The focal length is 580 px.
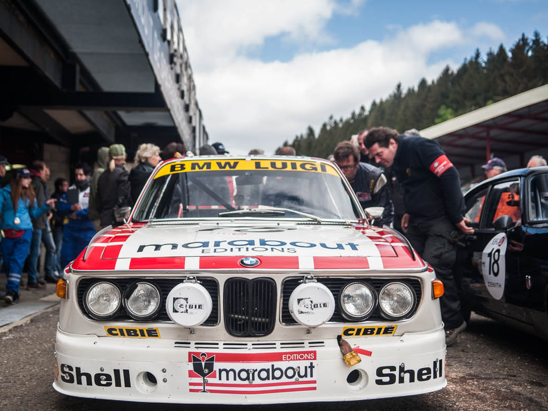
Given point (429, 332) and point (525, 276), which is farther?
point (525, 276)

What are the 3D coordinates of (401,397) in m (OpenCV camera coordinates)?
(0.68, 1.03, 3.18)

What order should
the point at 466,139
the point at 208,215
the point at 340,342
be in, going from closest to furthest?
the point at 340,342 → the point at 208,215 → the point at 466,139

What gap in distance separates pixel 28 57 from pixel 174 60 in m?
4.35

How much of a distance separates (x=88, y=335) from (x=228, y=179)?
1663mm

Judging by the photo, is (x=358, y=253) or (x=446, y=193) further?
(x=446, y=193)

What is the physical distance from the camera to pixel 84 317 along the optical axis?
276 centimetres

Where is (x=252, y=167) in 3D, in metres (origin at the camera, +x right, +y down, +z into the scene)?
(-0.16, -0.28, 4.16)

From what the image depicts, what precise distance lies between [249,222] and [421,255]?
5.97ft

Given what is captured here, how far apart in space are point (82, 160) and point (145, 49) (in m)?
7.61

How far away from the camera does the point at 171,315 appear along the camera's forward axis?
2.65 m

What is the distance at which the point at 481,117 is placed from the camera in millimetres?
17461

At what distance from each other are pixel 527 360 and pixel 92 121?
10552mm

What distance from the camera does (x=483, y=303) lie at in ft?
15.3

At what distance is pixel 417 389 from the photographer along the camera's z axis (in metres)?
2.79

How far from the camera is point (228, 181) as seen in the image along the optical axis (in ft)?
13.4

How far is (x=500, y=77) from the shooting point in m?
58.1

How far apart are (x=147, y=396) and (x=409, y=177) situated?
3073 millimetres

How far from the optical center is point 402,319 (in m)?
2.85

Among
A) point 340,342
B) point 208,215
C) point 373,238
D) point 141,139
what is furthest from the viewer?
point 141,139

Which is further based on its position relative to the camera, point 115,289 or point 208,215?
point 208,215

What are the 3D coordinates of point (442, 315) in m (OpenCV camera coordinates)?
(1.30, 0.85, 4.57)

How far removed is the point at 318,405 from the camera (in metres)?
3.07
